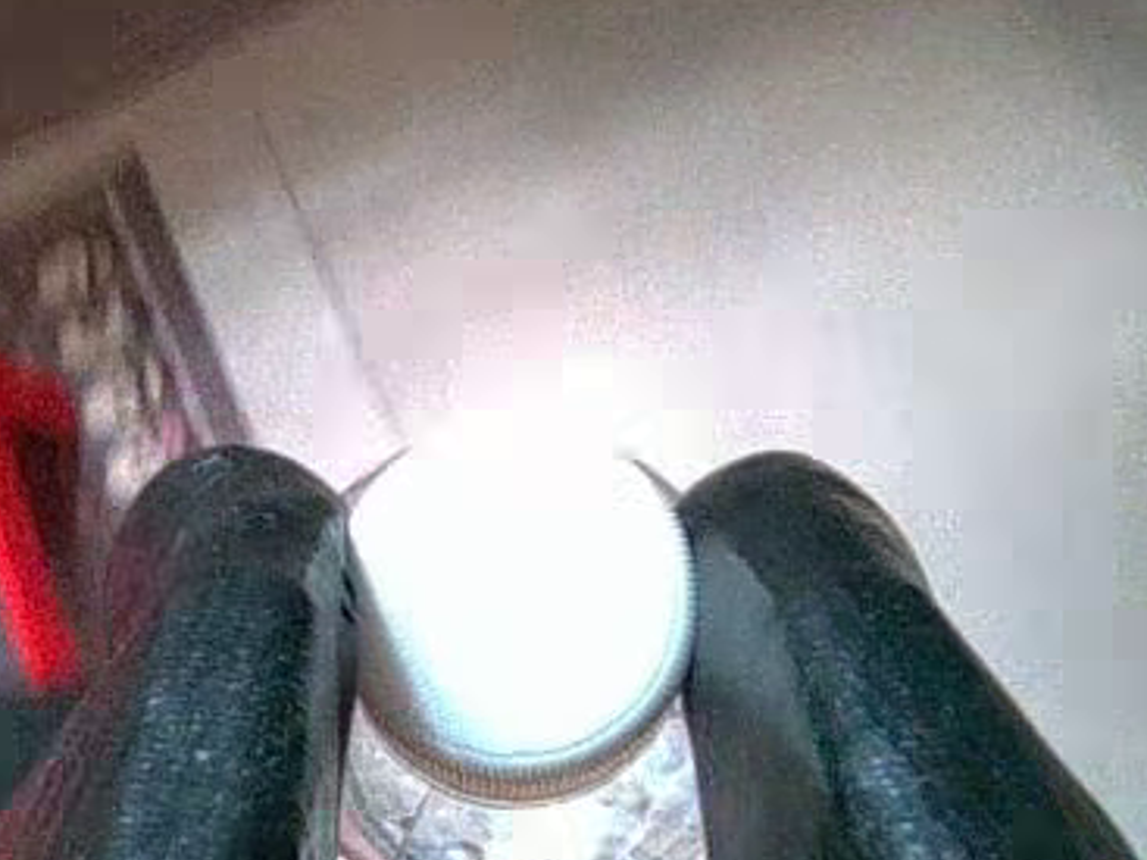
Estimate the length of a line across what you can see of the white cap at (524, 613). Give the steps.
Physical size ≈ 2.7 cm
Opposite edges: (514, 445), (535, 797)
Size in the image = sqrt((535 - 514)^2 + (797 - 445)^2) = 353 px
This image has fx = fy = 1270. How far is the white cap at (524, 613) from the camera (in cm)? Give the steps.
Depth = focal length * physical size / size in the image = 1270 * 2.7 / 353 = 9.7 cm
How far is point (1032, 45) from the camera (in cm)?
81.7
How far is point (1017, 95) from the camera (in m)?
0.807
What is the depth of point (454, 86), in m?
0.857
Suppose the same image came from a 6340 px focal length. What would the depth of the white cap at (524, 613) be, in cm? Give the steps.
Depth = focal length * physical size / size in the image = 6340 * 2.7 / 353 = 48.5 cm
